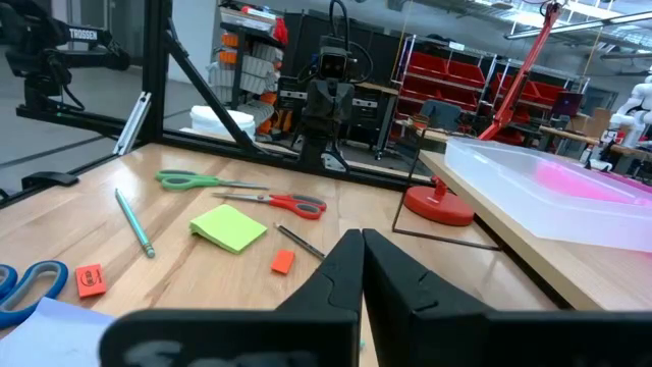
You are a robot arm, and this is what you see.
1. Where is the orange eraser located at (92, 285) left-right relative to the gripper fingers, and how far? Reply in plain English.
I need to move sideways to line up with the orange eraser located at (92, 285), and the move is 0.229 m to the left.
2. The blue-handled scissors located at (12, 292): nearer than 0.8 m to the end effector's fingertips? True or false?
true
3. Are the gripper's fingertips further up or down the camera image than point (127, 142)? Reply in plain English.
In the camera image, the gripper's fingertips appear further down.
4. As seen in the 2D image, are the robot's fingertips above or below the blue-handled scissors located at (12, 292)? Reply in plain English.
The robot's fingertips appear above the blue-handled scissors located at (12, 292) in the 2D image.
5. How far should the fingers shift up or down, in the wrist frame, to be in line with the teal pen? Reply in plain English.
The gripper's vertical error to the teal pen, expressed in its own frame, is 0.143 m down.
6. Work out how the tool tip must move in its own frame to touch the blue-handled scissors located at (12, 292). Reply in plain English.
The hand-frame displacement from the fingertips to the blue-handled scissors located at (12, 292) is 0.274 m to the left, 0.124 m down and 0.128 m forward.
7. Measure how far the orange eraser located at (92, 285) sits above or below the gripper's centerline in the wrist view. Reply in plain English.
On the wrist cam picture, the orange eraser located at (92, 285) is away from where the fingers aim, vertically, by 0.139 m down.
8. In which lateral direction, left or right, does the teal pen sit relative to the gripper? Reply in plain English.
In this image, the teal pen sits on the gripper's left.
